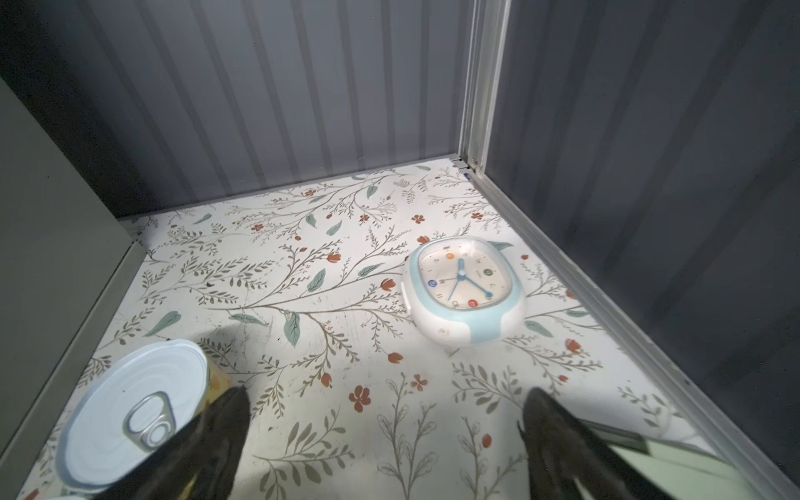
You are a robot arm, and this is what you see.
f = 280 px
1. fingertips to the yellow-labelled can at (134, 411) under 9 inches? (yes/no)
Yes.
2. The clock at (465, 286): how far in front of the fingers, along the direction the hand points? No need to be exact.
Around 14 centimeters to go.
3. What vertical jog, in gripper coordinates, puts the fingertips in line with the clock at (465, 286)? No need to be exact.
The TCP, moving up or down in the end effector's frame to center on the clock at (465, 286), needs to go 5 centimeters down.
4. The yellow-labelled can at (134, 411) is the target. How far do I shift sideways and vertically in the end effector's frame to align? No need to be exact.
Move the gripper 14 centimeters to the left and 6 centimeters down.
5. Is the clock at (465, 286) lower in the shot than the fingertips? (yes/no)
No.
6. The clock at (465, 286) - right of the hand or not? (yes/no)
Yes.
